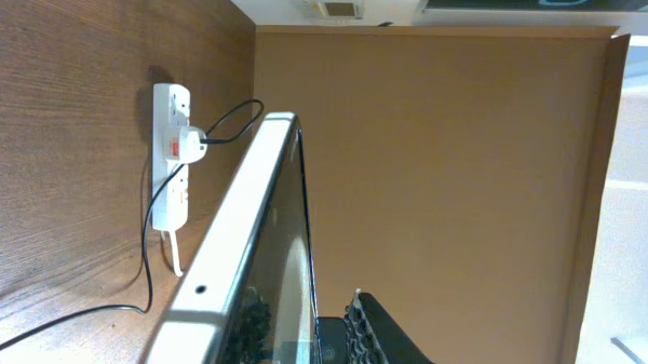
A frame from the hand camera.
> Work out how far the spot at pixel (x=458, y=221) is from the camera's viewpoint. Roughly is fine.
0.81 meters.
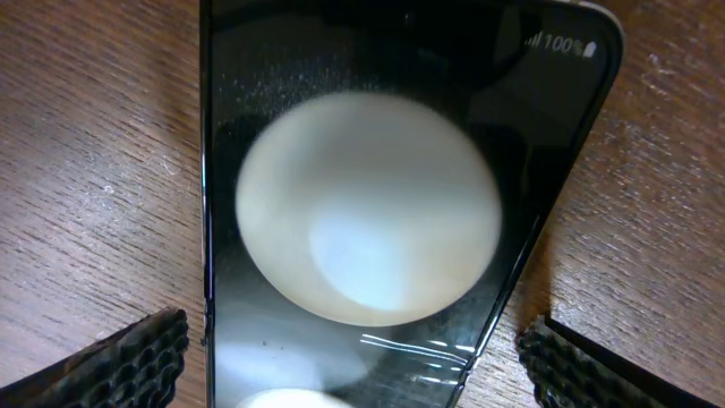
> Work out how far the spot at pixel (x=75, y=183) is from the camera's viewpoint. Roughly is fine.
0.09 meters.
